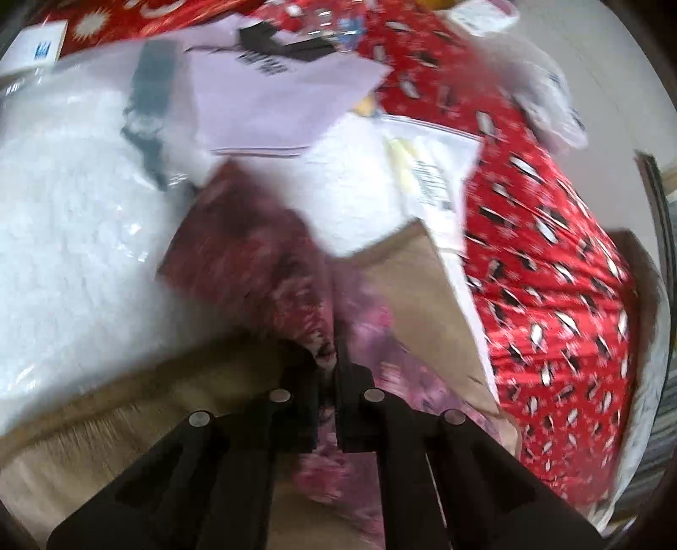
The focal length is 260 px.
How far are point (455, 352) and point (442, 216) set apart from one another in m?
0.17

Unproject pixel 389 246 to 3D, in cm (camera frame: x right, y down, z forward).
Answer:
(5.2, -2.5, 21.2)

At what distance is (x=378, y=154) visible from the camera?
0.27m

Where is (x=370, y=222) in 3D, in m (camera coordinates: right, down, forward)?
(0.037, -0.045, 0.216)

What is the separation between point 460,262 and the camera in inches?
13.65

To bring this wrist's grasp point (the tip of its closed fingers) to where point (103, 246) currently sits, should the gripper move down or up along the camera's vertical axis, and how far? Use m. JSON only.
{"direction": "up", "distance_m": 0.049}

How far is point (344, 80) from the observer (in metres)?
0.20

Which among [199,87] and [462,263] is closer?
[199,87]

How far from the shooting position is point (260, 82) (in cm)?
17.1

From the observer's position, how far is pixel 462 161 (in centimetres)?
28.3

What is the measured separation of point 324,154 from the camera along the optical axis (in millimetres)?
214

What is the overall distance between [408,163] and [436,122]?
0.08 metres

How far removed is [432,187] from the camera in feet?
0.97

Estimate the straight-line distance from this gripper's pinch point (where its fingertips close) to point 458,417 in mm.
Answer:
79

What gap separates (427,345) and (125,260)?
21.2 centimetres

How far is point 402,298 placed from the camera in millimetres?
192

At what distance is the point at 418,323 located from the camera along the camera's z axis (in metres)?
0.20

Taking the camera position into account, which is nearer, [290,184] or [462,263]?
[290,184]

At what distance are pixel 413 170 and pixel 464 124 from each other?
0.346 feet

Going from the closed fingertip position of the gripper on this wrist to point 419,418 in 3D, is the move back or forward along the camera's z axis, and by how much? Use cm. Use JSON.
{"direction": "back", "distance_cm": 6.6}

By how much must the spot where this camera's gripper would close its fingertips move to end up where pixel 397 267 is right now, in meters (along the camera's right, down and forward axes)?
(0.056, -0.042, 0.071)

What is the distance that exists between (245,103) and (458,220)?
0.29 meters

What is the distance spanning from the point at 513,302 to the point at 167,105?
0.45m

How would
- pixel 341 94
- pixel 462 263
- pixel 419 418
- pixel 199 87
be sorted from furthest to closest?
pixel 462 263 → pixel 341 94 → pixel 199 87 → pixel 419 418

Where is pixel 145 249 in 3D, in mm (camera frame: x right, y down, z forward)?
(-88, -13, 103)

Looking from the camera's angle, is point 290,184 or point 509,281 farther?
point 509,281

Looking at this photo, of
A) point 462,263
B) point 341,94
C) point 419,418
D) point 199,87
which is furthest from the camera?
point 462,263
